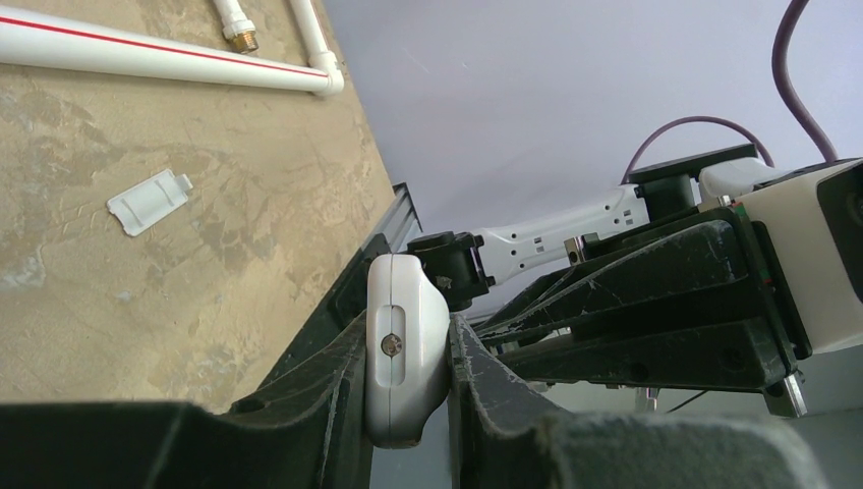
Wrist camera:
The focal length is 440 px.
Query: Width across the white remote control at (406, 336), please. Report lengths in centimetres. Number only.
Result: 1.9
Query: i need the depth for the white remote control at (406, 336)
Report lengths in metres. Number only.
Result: 0.106
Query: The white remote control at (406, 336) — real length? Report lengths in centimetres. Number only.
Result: 4.6
